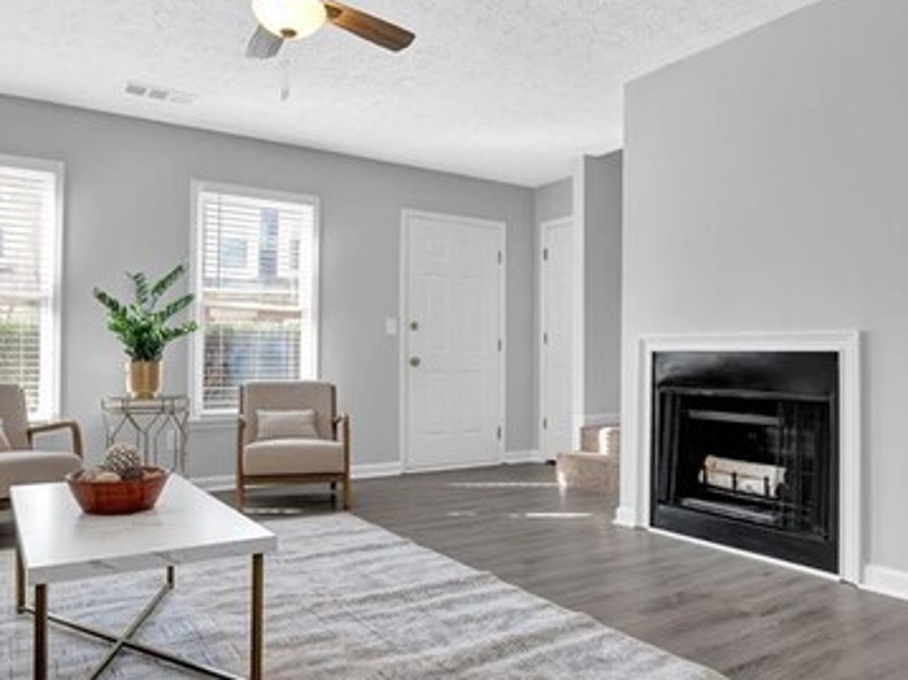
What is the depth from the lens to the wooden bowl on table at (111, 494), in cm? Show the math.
Edges: (67, 484), (167, 479)
Actual span across the line of sight ≈ 31.3 cm
Span in pixels = sqrt((167 - 67)^2 + (484 - 479)^2) = 100 px
Focal length ≈ 730 px
Depth = focal length * actual span / span in pixels = 730 * 31.3 / 100 = 228.5 cm
